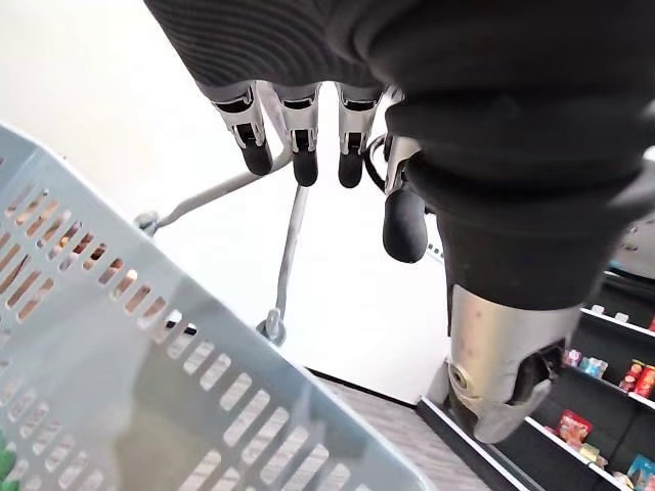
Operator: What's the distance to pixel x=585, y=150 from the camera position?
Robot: 67 mm
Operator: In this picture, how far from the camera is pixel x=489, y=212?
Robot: 81 mm
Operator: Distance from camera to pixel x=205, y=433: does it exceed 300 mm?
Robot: no
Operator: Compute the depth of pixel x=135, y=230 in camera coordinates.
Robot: 191 mm
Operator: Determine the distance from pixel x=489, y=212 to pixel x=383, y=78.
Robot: 45 mm
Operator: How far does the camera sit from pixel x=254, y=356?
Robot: 158 mm
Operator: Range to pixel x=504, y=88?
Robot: 64 mm
